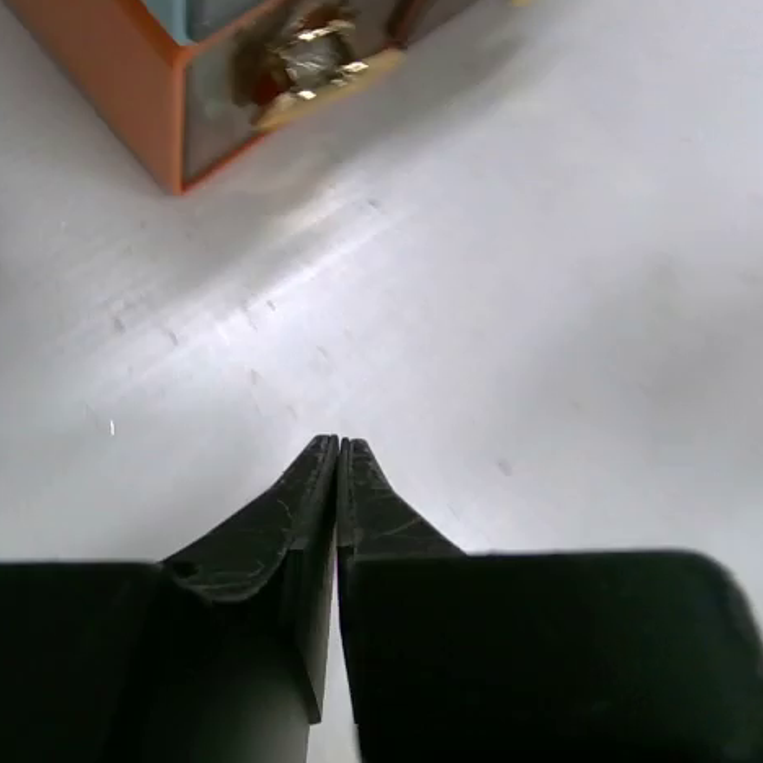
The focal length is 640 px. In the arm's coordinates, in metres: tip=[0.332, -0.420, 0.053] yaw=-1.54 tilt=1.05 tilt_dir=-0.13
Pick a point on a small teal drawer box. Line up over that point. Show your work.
Small teal drawer box: pixel (189, 8)
Spot straight below the gripper: (305, 454)
Error right in the image ≈ -0.035 m
Error up in the image ≈ 0.066 m
Image right, in the arm's axes = (cos(yaw), sin(yaw)) = (cos(-1.54), sin(-1.54)) = (0.031, -1.000)
Image up, in the arm's axes = (-sin(yaw), cos(yaw)) = (1.000, 0.031)
Move = error right × image right + error up × image up = -0.035 × (0.031, -1.000) + 0.066 × (1.000, 0.031) = (0.065, 0.037) m
New position = tip + move = (0.332, -0.420) + (0.065, 0.037) = (0.397, -0.383) m
Distance to move = √(0.065² + 0.037²) = 0.075 m
Lined up to begin with (within 0.02 m)? 0.075 ≥ 0.02, so no
